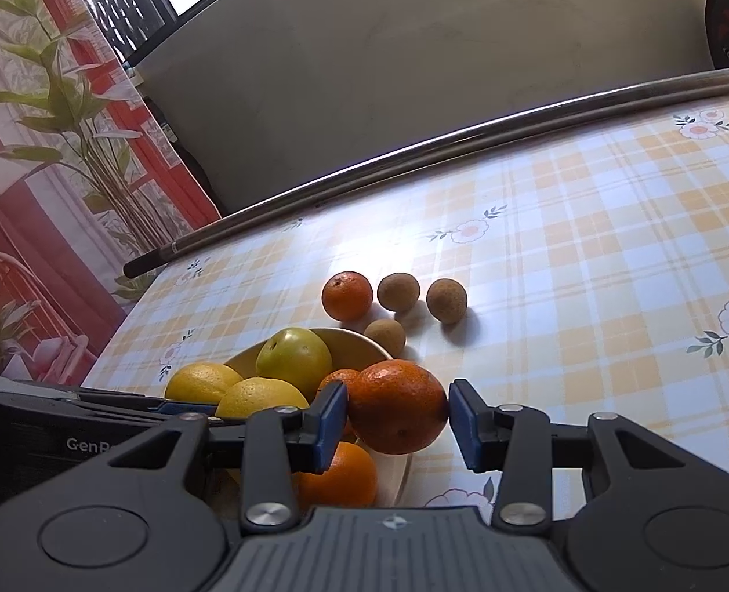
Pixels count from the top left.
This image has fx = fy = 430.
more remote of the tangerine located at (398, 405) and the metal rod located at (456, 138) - the metal rod
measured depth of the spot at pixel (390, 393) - 13.0 cm
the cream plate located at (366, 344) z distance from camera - 24.8 cm
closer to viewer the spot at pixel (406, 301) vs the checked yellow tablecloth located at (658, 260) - the checked yellow tablecloth located at (658, 260)
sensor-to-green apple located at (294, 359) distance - 24.9 cm
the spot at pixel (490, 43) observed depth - 115.2 cm
